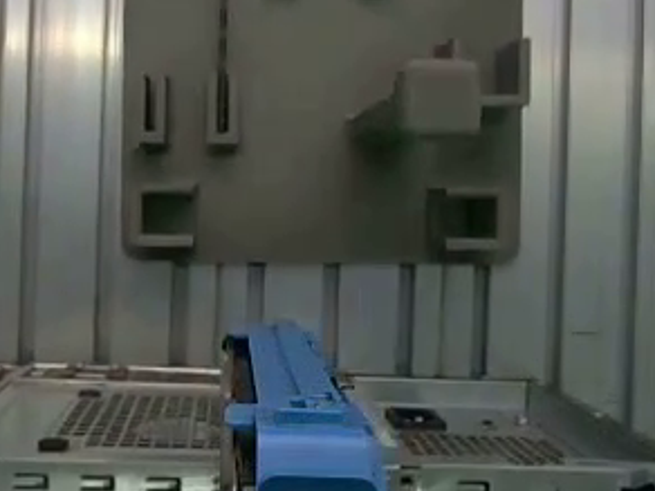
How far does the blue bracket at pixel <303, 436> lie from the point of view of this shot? 13.8 cm
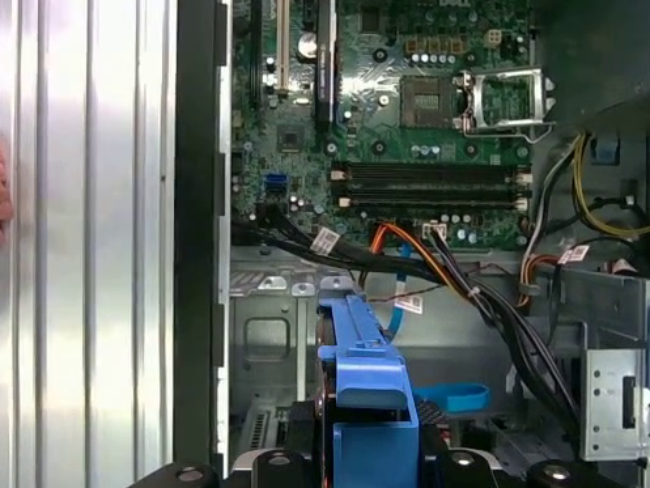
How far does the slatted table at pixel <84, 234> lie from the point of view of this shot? 42.6 cm
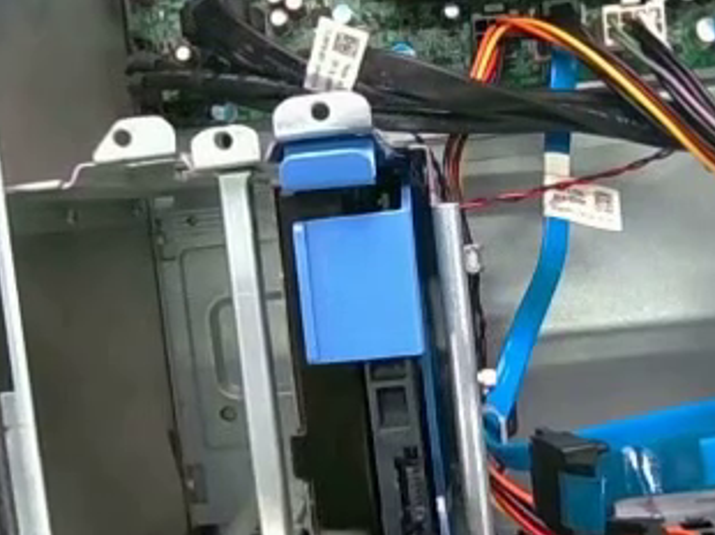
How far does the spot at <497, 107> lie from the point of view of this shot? 23.7 cm
